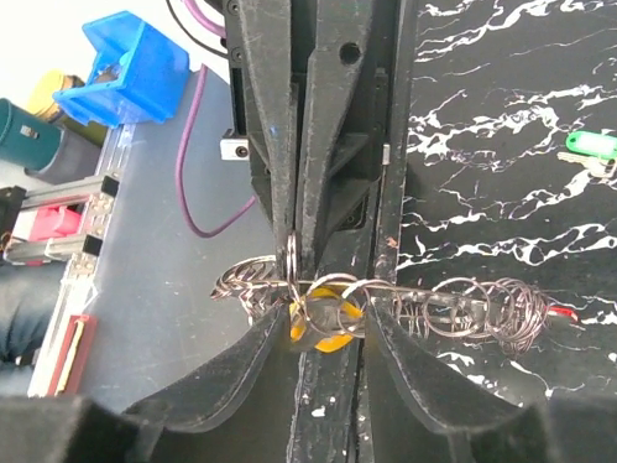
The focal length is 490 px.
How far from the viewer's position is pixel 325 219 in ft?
0.57

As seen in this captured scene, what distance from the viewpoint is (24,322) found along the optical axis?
3.083ft

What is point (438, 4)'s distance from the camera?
609 mm

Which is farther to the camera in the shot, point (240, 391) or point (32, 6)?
point (32, 6)

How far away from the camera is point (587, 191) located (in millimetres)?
428

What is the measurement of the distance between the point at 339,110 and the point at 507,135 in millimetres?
378

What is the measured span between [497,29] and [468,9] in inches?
2.17

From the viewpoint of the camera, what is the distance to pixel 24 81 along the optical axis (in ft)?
7.22

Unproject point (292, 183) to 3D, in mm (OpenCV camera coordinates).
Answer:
(-5, -16, 168)

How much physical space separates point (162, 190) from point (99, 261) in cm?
16.4

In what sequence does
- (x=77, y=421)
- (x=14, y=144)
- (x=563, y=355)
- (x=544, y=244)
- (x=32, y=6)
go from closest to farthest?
1. (x=77, y=421)
2. (x=563, y=355)
3. (x=544, y=244)
4. (x=14, y=144)
5. (x=32, y=6)

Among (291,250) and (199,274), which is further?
(199,274)

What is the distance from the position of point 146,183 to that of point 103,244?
0.412 feet

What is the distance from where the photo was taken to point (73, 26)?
2.35 m

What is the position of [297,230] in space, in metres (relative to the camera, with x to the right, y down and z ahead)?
(-0.004, 0.000, 0.165)

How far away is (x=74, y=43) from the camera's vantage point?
2353 millimetres

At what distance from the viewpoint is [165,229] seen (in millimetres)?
746

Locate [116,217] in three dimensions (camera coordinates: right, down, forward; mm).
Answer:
(-321, -23, 829)

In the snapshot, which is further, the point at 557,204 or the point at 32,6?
the point at 32,6

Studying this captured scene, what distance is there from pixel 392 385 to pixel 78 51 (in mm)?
2686

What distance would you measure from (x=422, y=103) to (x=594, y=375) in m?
0.34

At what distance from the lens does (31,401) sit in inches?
1.30

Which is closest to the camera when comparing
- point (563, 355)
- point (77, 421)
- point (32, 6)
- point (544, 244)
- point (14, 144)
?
point (77, 421)
